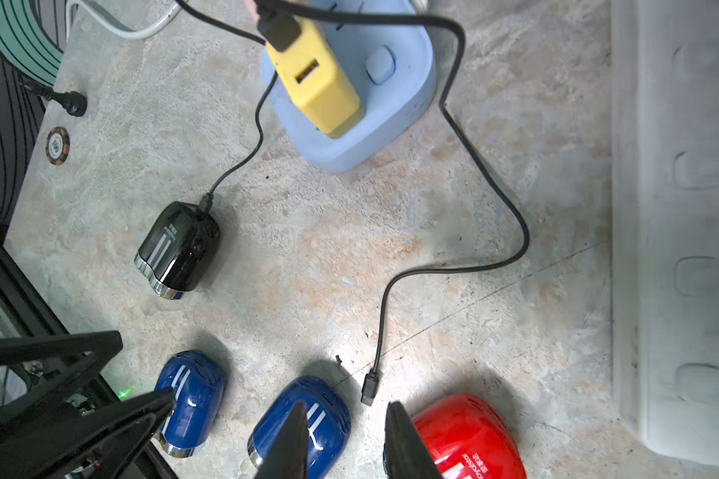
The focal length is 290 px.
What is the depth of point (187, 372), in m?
0.22
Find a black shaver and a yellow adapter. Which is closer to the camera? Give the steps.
Black shaver: at (176, 252), depth ~ 22.2 cm
Yellow adapter: at (324, 97), depth ~ 13.9 cm
Comparison: 13.9 < 22.2
Closer to the camera: yellow adapter
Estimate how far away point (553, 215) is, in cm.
16.0
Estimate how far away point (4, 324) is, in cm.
36.6
